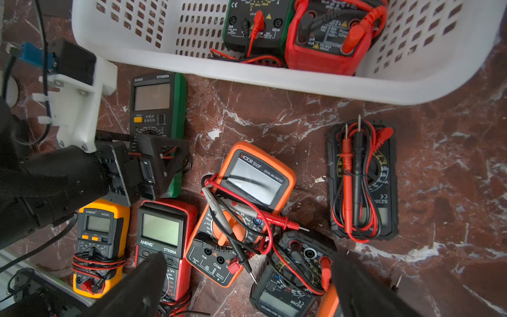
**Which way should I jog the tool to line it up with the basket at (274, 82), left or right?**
right

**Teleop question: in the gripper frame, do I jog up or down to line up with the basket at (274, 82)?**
up

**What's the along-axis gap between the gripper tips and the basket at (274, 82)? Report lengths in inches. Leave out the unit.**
3.2

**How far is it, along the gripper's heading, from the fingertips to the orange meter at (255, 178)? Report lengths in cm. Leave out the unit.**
10.6

